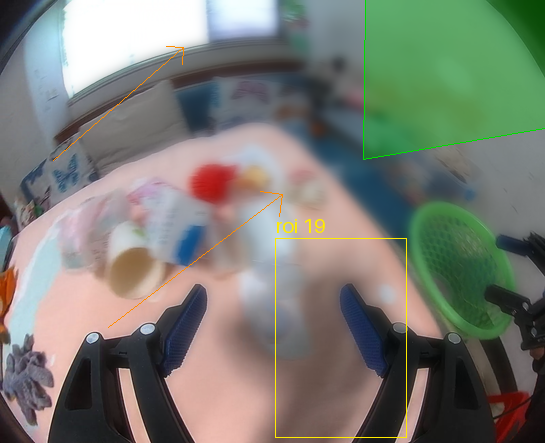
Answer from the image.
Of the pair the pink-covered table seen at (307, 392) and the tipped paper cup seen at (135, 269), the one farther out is the tipped paper cup.
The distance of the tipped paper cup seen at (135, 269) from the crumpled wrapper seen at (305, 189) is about 23.2 centimeters.
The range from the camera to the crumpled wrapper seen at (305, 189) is 26.4 centimeters.
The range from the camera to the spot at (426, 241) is 35.3 centimeters.
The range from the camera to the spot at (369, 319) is 7.8 centimeters.
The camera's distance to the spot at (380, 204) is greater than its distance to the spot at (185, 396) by 58.7 centimeters.
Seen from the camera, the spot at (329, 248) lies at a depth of 24.8 centimeters.
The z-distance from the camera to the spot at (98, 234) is 18.9 centimeters.
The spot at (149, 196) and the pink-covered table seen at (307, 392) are 30.9 centimeters apart.
